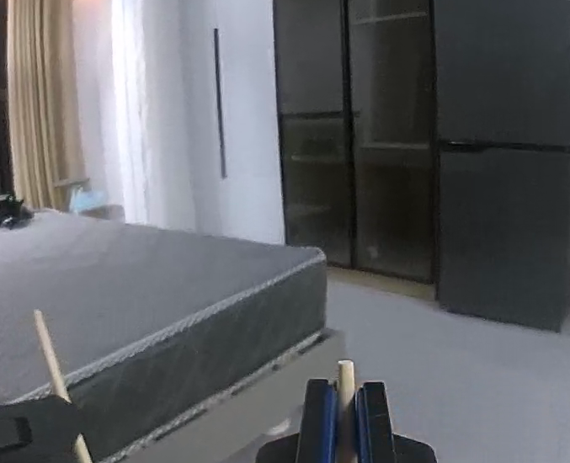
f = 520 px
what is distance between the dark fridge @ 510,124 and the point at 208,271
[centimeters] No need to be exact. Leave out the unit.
107
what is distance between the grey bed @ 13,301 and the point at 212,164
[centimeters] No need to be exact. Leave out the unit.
171
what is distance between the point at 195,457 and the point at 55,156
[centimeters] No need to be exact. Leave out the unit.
377
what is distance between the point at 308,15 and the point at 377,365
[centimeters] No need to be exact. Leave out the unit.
146
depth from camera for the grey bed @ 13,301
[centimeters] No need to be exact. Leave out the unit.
108
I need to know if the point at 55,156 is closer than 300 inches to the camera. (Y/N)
Y.
